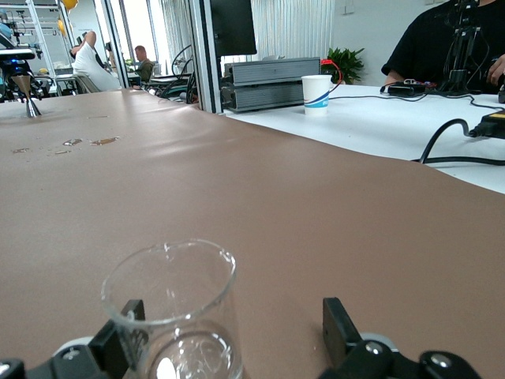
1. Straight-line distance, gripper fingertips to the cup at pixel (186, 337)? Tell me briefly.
33mm in a straight line.
